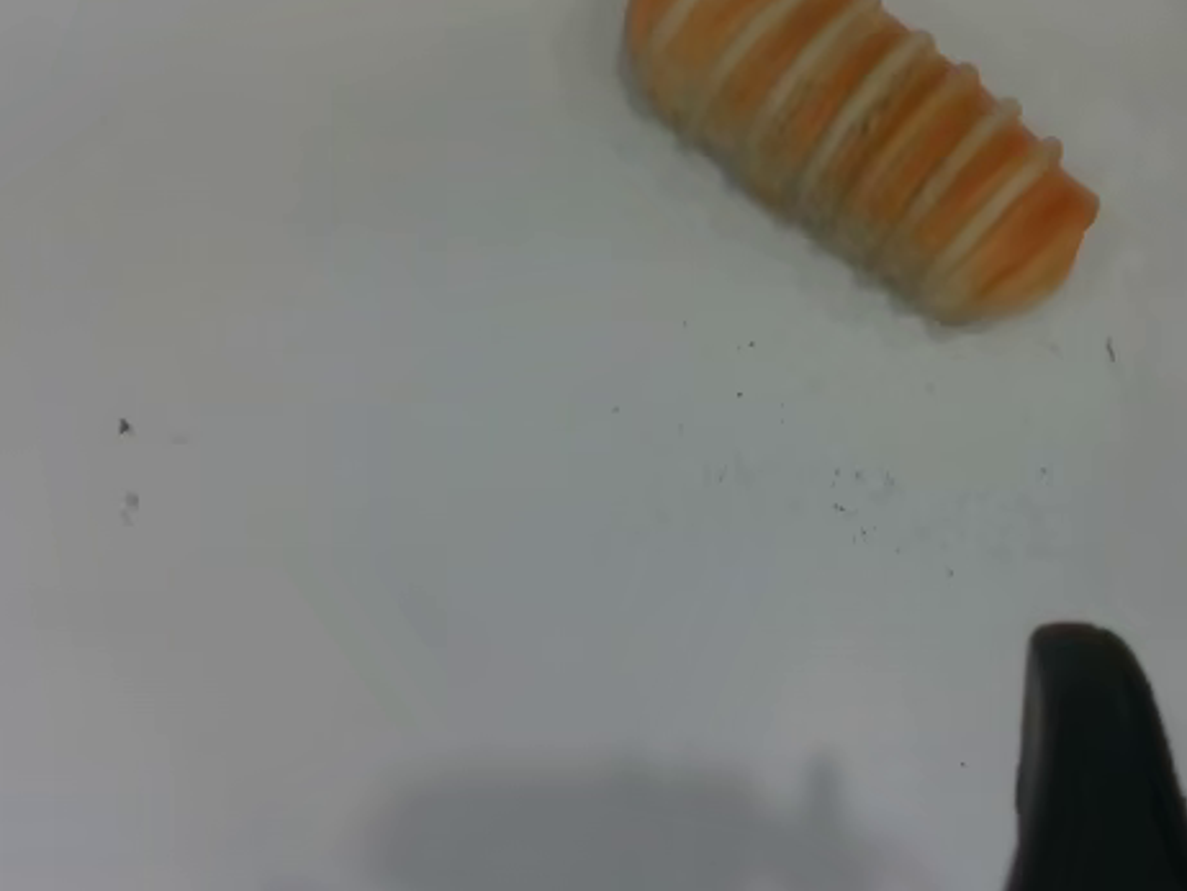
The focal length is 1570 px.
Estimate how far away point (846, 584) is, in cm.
42.8
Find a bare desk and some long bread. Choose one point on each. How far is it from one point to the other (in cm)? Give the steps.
Bare desk: at (342, 260), depth ≈ 43.6 cm
Long bread: at (859, 119), depth ≈ 41.6 cm
Difference across the image ≈ 14.6 cm
Depth difference = 43.6 - 41.6 = 2.0 cm
Total distance = sqrt(difference across the image^2 + depth difference^2) = sqrt(14.6^2 + 2.0^2) = 14.7 cm
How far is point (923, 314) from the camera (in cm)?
44.9
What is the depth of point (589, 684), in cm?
41.4
